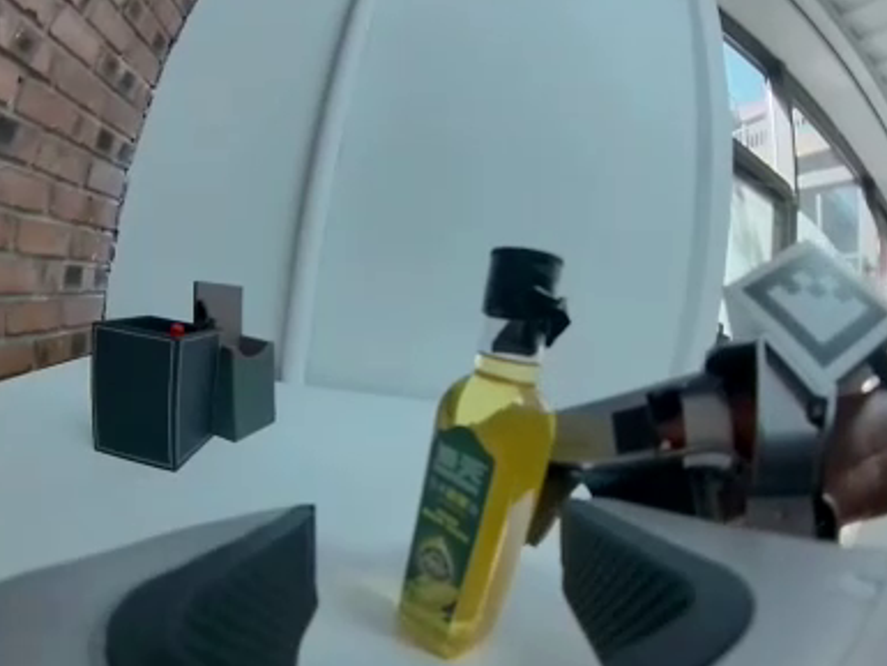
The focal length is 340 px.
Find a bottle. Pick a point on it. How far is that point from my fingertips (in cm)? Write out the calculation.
Where the fingertips would meet: at (446, 494), depth ≈ 11.0 cm
Bottle: at (494, 420), depth ≈ 13.0 cm
Ahead = object depth − fingertip depth = 13.0 − 11.0 = 2.0 cm
Right of the fingertips ≈ 2.0 cm
Down from the fingertips ≈ -2.0 cm
Total distance = √(ahead² + right² + down²) = √(2.0² + 2.0² + (-2.0)²) = 3.5 cm
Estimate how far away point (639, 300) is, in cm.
69.7
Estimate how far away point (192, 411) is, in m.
0.268
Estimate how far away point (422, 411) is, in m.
0.571
